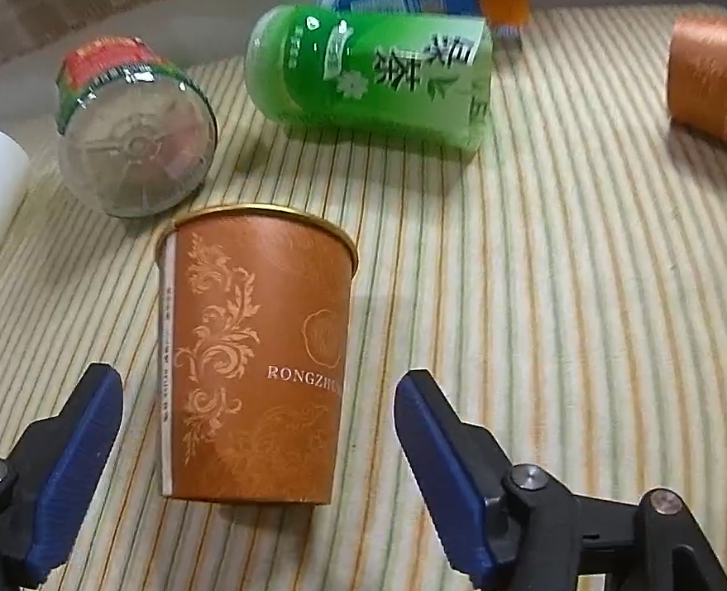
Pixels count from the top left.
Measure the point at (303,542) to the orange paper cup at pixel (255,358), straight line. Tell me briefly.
Somewhere around 0.07 m.

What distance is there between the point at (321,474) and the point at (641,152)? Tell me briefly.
Roughly 0.21 m in a straight line.

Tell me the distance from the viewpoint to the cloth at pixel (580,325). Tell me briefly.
That's 0.18 m.

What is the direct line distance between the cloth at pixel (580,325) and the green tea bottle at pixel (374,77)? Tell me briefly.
0.14 m

